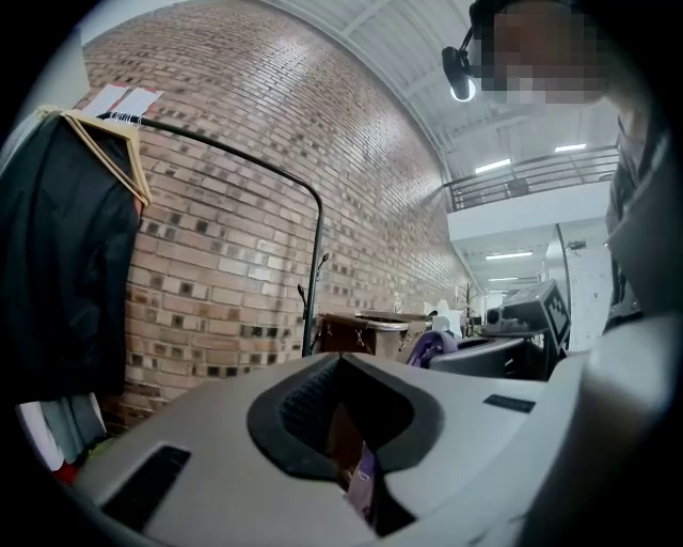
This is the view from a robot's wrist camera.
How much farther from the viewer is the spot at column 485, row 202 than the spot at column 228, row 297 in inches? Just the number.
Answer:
92.7
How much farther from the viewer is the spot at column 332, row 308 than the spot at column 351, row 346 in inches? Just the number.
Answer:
10.6
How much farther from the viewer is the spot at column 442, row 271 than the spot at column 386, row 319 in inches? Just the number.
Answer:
64.6
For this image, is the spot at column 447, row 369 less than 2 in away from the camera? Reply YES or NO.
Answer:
NO.
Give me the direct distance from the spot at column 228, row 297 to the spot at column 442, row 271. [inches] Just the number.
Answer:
113.3
